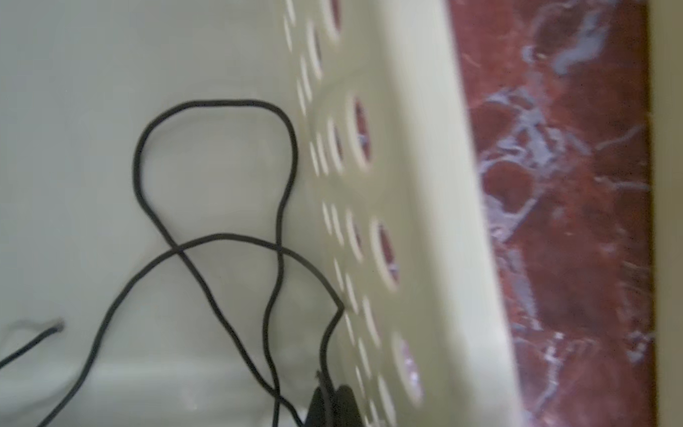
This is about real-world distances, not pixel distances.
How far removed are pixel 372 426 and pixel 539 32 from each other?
0.428 ft

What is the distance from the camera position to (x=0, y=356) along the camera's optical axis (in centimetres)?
10.0

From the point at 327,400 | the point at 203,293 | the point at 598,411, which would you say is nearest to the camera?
the point at 327,400

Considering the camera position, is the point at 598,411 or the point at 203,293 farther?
the point at 598,411

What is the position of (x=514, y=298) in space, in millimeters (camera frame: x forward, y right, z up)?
(121, 62, -28)

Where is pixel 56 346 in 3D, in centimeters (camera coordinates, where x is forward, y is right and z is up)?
(10.2, -8.8, -3.8)

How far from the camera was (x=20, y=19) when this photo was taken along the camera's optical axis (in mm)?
93

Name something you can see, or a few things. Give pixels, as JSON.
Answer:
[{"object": "dark cable", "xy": [219, 103]}]

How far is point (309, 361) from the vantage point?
0.11 metres

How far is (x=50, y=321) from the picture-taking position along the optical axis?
0.10 meters

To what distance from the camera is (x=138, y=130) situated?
10.0cm

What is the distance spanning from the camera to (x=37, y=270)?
9.9 centimetres

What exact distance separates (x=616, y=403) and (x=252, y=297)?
14.1cm

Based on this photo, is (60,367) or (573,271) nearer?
(60,367)

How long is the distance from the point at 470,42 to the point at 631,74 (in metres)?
0.06

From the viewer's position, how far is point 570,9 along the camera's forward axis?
4.48 inches

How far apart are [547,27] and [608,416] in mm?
135

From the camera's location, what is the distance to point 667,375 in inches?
4.79
